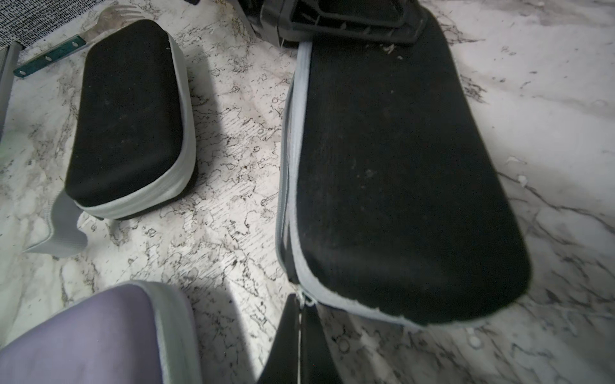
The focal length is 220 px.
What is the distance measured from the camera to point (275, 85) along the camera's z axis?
193mm

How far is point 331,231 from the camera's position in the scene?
7.9 cm

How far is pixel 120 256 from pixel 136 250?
1.3 centimetres

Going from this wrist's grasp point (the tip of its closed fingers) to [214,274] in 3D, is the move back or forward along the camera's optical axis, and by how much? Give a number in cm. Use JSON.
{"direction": "forward", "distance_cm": 3.8}

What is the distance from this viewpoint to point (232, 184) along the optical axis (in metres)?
0.159

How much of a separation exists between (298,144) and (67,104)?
34.2cm

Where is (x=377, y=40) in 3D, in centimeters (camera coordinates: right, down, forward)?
(4.2, -7.3, 11.6)

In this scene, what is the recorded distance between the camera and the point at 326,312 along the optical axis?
0.111 meters

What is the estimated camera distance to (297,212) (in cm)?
8.4

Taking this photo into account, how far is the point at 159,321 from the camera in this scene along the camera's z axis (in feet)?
0.308

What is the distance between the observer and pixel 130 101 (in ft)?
0.522

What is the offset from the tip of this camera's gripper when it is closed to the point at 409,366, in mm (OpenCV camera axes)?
(48, 24, 0)

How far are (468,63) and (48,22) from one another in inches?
27.35

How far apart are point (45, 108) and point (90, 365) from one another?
35.6cm

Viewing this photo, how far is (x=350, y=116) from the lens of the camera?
0.100m

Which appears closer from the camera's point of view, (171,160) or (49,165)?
(171,160)

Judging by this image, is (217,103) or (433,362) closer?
(433,362)

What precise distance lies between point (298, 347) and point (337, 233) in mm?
39

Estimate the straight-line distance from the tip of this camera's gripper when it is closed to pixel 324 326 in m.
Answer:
0.024

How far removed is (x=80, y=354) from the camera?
81 millimetres

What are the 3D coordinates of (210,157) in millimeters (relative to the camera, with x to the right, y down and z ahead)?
(-72, -21, 175)

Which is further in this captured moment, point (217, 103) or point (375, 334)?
point (217, 103)

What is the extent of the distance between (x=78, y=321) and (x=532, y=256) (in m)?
0.201

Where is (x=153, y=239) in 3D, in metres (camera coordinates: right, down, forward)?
(-0.104, 0.036, 0.154)

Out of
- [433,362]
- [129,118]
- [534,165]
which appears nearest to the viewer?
[433,362]

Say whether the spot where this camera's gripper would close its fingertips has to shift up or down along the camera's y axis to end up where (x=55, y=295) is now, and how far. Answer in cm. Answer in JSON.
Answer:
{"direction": "down", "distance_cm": 2.3}

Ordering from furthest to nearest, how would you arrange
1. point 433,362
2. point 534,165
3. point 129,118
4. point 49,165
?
1. point 49,165
2. point 129,118
3. point 534,165
4. point 433,362
